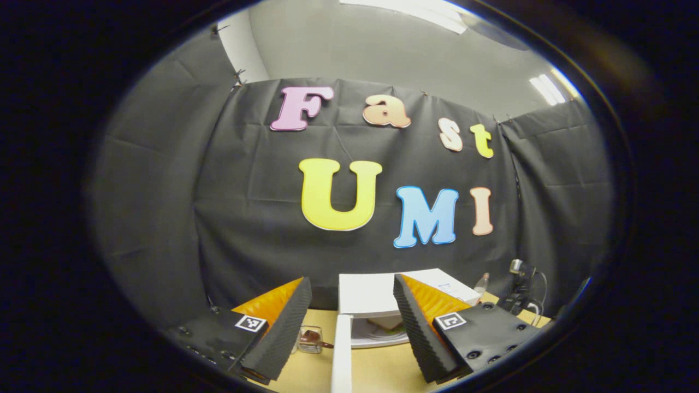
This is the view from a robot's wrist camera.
Which has the larger distance to the camera, the spot at (292, 79) or the spot at (221, 281)?
spot at (292, 79)
How far is it from the spot at (382, 189) over to the spot at (263, 81), in cm?
104.1
Which is the more distant of the spot at (398, 123) and the spot at (228, 150)?
spot at (398, 123)
